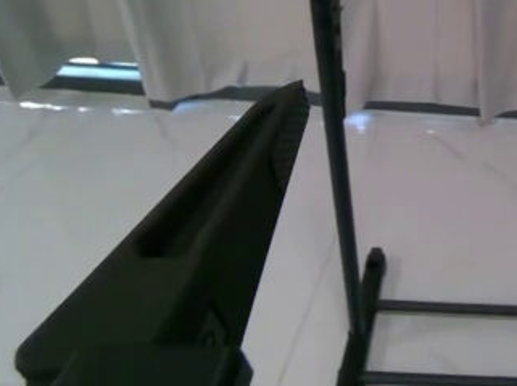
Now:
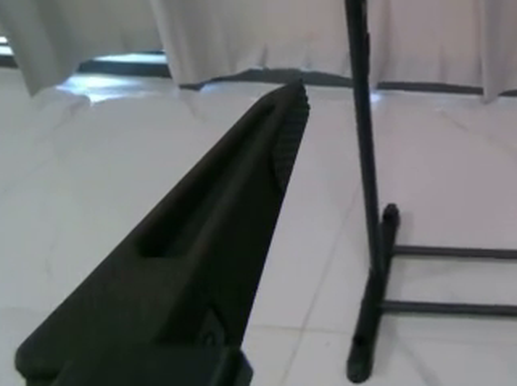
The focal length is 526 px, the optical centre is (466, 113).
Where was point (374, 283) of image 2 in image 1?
[354, 348]
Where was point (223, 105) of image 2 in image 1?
[196, 127]
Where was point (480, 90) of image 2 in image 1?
[476, 111]
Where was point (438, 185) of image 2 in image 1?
[429, 223]
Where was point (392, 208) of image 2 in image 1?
[377, 253]
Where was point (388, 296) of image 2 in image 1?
[370, 365]
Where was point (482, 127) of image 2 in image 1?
[478, 154]
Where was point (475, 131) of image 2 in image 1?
[471, 158]
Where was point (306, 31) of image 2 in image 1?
[289, 46]
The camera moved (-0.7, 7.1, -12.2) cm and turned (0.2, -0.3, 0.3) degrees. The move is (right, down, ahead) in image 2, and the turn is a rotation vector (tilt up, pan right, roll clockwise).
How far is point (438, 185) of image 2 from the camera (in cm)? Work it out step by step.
Match in image 1: (429, 223)
Lens distortion: small
Corrected for the turn = (429, 223) rotated by (-0.2, 0.3, -0.3) degrees = (432, 225)
Disparity in y = 225 − 185 = 40 px
Pixels from centre = 225 − 113 = 112 px
Depth = (focal length × move down − pixels from centre × move ahead) / disparity = (526 × 7.1 − 112 × (-12.2)) / 40 = (3734.6 − (-1366.4)) / 40 = 5101 / 40 = 127.5 cm
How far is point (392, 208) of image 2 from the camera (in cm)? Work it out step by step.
Match in image 1: (377, 253)
Lens distortion: small
Corrected for the turn = (377, 253) rotated by (-0.2, 0.3, -0.3) degrees = (380, 255)
Disparity in y = 255 − 208 = 47 px
Pixels from centre = 255 − 113 = 142 px
Depth = (focal length × move down − pixels from centre × move ahead) / disparity = (526 × 7.1 − 142 × (-12.2)) / 47 = (3734.6 − (-1732.4)) / 47 = 5467 / 47 = 116.3 cm
